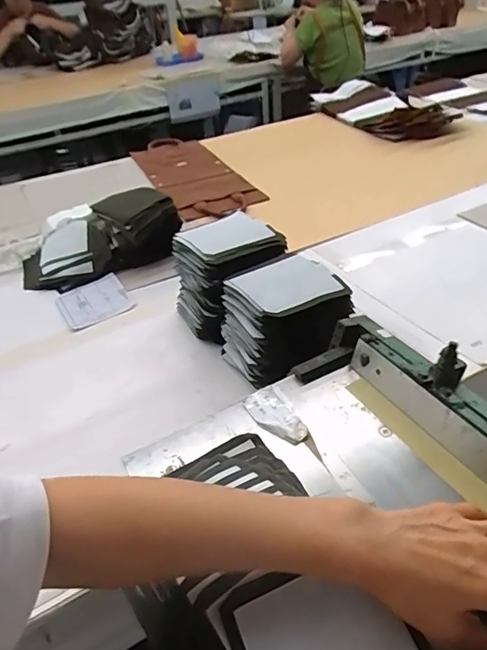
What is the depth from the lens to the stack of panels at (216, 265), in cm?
80.6
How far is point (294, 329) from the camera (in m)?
0.646
